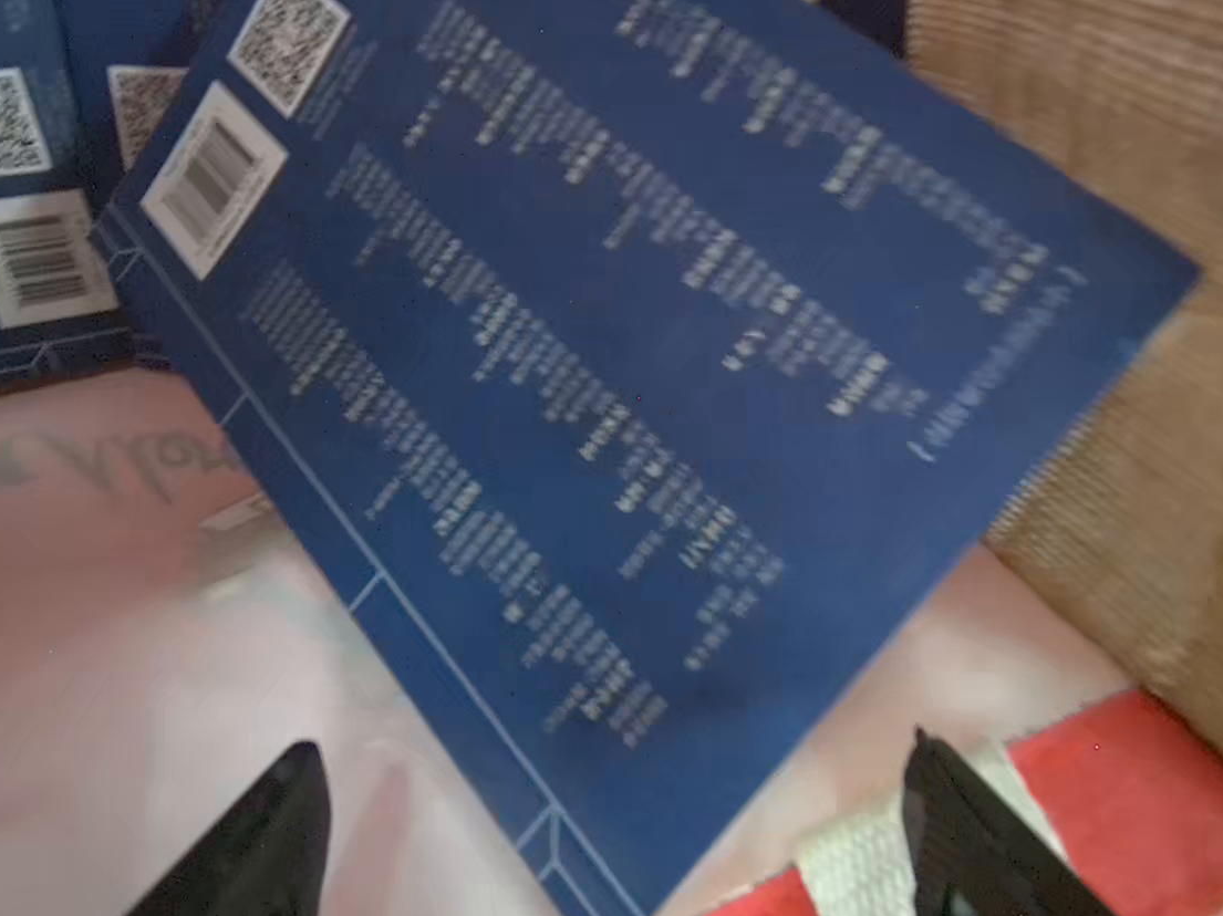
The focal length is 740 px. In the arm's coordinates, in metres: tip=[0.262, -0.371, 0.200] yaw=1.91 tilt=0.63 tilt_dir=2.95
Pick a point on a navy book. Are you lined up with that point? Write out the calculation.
Navy book: at (639, 326)
Spot straight below the gripper: (512, 655)
Gap right in the image: about 0.018 m
Gap up in the image: about 0.060 m
Image right, in the arm's axes = (cos(yaw), sin(yaw)) = (cos(1.91), sin(1.91)) = (-0.333, 0.943)
Image up, in the arm's axes = (-sin(yaw), cos(yaw)) = (-0.943, -0.333)
Move = gap right * image right + gap up * image up = 0.018 * (-0.333, 0.943) + 0.060 * (-0.943, -0.333) = (-0.063, -0.003) m
New position = tip + move = (0.262, -0.371) + (-0.063, -0.003) = (0.199, -0.374) m
Distance to move = sqrt((-0.063)^2 + (-0.003)^2) = 0.063 m
Lined up (within 0.02 m)? 0.063 >= 0.02, so no
